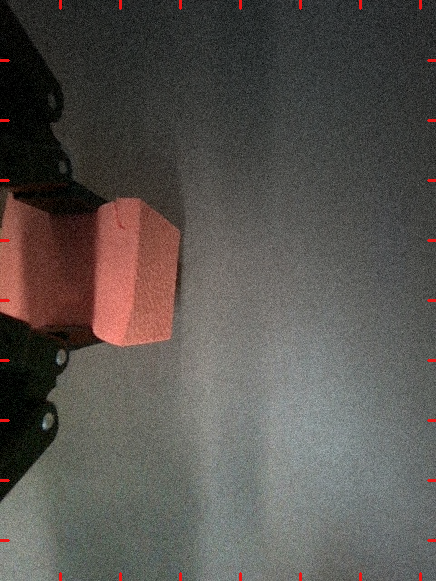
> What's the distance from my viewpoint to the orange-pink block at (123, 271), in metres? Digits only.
0.135
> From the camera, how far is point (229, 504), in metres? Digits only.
0.231
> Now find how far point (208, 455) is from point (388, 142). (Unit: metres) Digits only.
0.216
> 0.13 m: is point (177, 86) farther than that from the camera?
yes
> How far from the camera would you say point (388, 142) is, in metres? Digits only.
0.189
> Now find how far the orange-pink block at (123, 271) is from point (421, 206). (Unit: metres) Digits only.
0.161
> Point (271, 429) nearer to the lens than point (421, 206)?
no
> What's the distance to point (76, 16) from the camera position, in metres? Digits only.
0.214
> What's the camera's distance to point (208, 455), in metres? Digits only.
0.230
